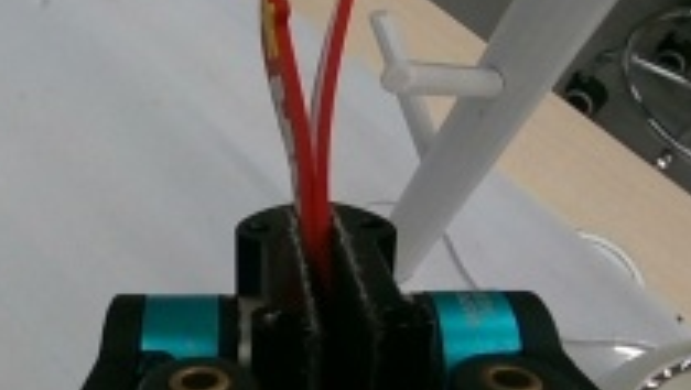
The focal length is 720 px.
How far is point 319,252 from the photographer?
0.107m

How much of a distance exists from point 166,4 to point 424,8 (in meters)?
0.138

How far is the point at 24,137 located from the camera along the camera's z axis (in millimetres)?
304

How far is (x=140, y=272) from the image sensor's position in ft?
0.937

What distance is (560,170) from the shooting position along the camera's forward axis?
38.0cm

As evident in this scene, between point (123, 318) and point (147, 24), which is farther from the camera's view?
point (147, 24)

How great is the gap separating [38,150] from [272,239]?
0.758 ft

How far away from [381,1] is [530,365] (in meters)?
0.343

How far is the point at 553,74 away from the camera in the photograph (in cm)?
18.7

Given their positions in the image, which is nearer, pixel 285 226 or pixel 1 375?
pixel 285 226

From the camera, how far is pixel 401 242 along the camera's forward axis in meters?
0.272

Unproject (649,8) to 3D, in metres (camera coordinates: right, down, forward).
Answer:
(0.541, -0.335, 1.421)

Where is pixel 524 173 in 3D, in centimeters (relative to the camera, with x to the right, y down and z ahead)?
(8.6, -1.0, 37.3)

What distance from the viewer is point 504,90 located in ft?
0.633

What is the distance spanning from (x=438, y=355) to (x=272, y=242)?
33 millimetres

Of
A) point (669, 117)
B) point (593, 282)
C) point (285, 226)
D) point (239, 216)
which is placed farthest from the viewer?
point (669, 117)

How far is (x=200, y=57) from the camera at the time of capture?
0.345 metres

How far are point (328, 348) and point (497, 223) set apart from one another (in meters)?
0.249

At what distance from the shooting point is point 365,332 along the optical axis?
3.21 inches

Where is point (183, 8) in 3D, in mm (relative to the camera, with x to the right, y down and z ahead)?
(-82, -94, 359)

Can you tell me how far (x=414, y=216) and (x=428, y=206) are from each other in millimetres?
10

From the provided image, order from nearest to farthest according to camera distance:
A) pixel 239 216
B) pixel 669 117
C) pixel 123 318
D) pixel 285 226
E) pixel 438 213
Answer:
pixel 123 318, pixel 285 226, pixel 438 213, pixel 239 216, pixel 669 117

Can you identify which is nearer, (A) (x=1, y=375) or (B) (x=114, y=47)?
(A) (x=1, y=375)
